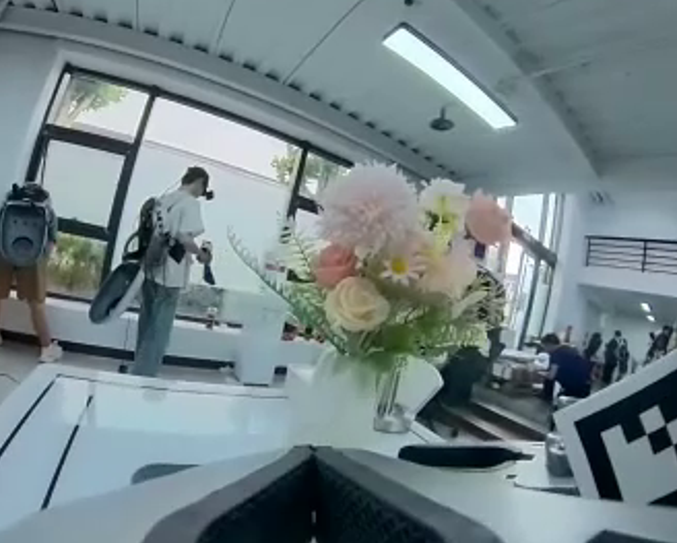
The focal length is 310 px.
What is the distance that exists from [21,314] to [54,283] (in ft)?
1.363

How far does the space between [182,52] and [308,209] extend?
201.4 cm

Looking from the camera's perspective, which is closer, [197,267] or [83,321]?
[83,321]

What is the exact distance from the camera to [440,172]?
3.957 m

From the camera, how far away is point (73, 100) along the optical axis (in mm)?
2133

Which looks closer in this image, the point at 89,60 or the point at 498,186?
the point at 89,60

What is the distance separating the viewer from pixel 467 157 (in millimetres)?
3522

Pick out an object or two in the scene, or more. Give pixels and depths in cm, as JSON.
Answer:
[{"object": "flower", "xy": [393, 265], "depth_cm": 20.9}]

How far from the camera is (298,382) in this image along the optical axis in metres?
0.623

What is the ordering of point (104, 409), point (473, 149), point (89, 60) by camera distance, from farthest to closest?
point (473, 149) → point (89, 60) → point (104, 409)

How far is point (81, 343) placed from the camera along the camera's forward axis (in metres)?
2.136

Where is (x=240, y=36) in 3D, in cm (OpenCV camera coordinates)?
(-75.7, -194.5, 216.5)

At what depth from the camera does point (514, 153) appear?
310.1cm

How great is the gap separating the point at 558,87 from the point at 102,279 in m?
4.124

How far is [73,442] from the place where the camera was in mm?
276

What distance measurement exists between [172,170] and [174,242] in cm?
137.7

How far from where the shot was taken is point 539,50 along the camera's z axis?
5.576 feet

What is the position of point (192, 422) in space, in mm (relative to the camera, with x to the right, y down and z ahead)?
(-235, 245, 440)
